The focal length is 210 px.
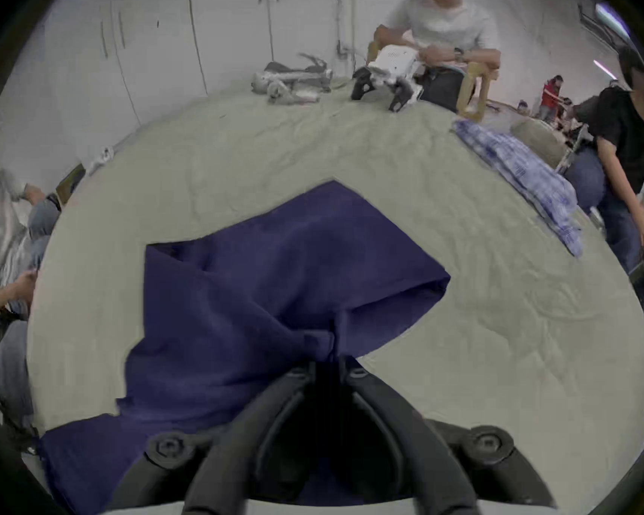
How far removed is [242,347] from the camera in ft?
0.41

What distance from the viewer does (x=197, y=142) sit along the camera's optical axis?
0.39 meters

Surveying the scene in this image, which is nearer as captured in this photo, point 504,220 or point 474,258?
point 474,258

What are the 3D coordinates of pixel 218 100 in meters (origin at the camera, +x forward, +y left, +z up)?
(0.690, 0.445, 0.677)

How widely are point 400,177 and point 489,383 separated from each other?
278 millimetres

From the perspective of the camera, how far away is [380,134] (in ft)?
1.26

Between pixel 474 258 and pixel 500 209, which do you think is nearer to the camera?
pixel 474 258

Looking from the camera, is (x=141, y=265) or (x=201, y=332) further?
(x=141, y=265)

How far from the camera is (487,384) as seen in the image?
12.3 cm

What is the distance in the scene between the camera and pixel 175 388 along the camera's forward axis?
10.7 centimetres

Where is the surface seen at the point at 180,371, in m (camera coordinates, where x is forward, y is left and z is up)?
(0.115, 0.100, -0.079)

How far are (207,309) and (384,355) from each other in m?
0.13

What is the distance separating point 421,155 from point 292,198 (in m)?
0.26

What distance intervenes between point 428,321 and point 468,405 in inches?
3.22

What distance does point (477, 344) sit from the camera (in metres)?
0.14

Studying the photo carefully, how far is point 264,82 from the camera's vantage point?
549 millimetres

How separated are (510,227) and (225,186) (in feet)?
1.38

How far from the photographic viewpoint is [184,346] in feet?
0.41

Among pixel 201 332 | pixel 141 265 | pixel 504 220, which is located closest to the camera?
pixel 201 332

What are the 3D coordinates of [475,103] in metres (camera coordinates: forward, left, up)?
(0.627, -0.678, 0.703)

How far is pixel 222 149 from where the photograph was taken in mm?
353

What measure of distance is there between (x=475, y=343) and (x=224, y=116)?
748 mm

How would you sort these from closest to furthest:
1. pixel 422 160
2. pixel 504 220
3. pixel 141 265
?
pixel 141 265, pixel 504 220, pixel 422 160
